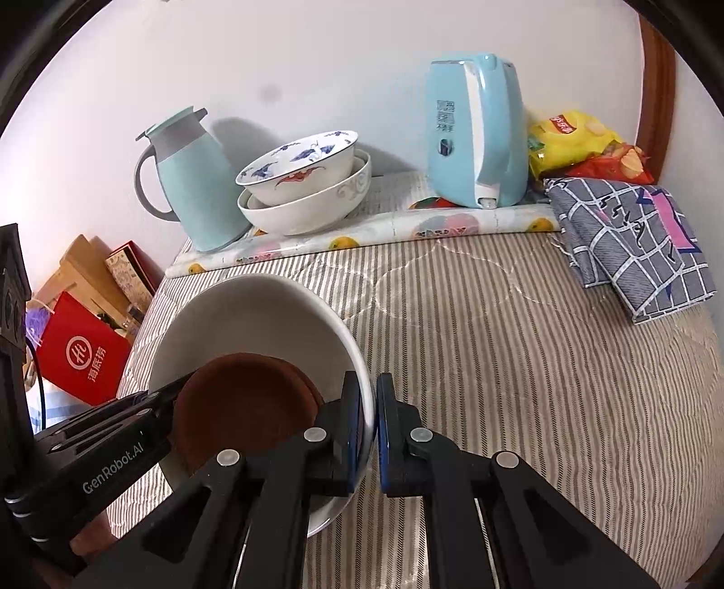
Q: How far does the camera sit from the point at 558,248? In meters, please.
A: 0.272
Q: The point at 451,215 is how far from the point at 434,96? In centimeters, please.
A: 15.5
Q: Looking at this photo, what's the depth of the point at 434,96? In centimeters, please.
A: 25.7
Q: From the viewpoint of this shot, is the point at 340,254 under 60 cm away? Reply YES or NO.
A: YES.
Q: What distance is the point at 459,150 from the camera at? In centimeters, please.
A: 27.5
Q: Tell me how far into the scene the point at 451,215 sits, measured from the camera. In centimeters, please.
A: 29.8
